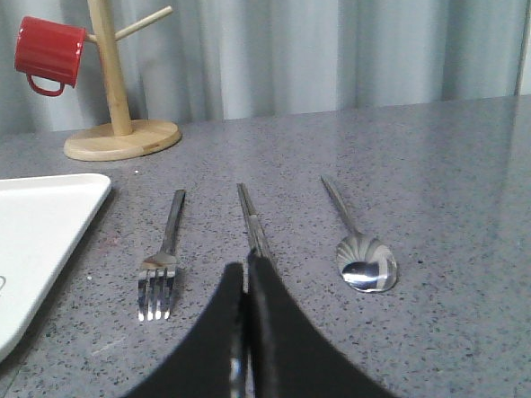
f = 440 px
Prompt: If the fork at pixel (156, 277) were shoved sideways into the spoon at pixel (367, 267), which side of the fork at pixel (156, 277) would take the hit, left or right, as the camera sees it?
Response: right

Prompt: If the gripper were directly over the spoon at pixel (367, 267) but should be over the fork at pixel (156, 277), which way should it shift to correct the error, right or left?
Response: left

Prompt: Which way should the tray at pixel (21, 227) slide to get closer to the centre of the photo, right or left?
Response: right

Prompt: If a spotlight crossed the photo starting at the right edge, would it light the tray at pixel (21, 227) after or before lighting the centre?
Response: after

